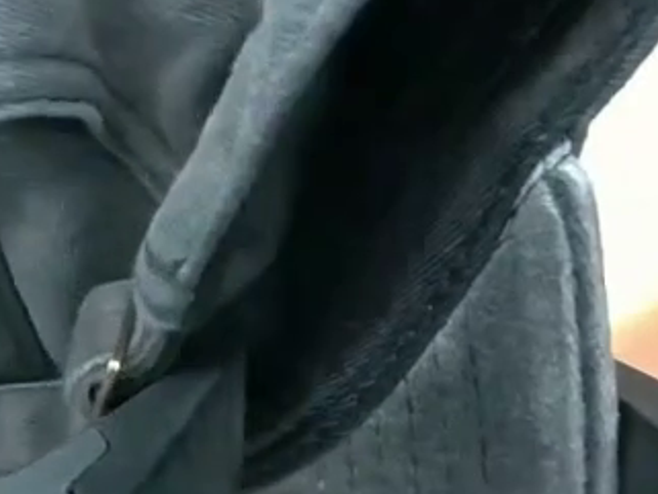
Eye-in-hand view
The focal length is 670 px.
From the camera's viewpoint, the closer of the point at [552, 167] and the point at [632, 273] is the point at [552, 167].
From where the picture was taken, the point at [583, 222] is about 7.9 cm away.
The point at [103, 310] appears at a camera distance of 10.2 cm.
